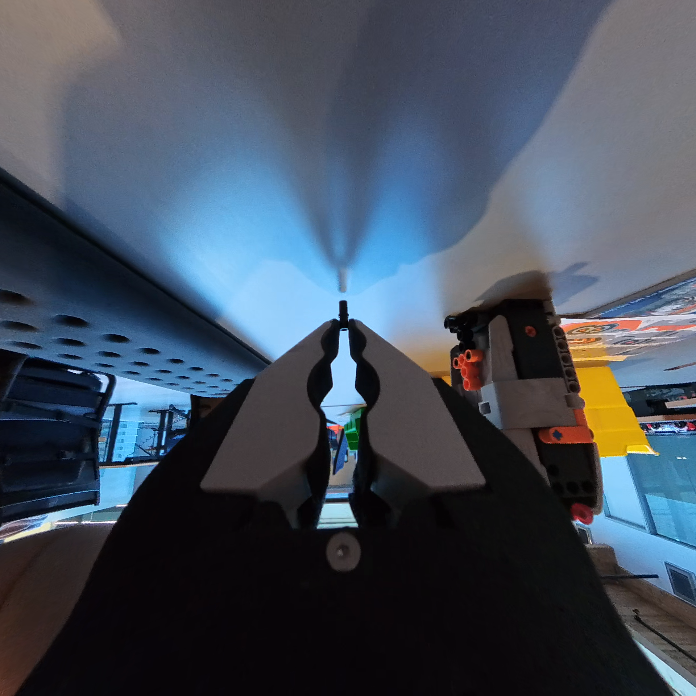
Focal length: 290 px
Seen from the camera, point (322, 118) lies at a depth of 0.07 m.
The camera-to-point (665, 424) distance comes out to 1.92 m.
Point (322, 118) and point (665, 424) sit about 2.84 m from each other.
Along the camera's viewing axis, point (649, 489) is 4.41 m out.
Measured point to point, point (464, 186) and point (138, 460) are 5.56 m apart.
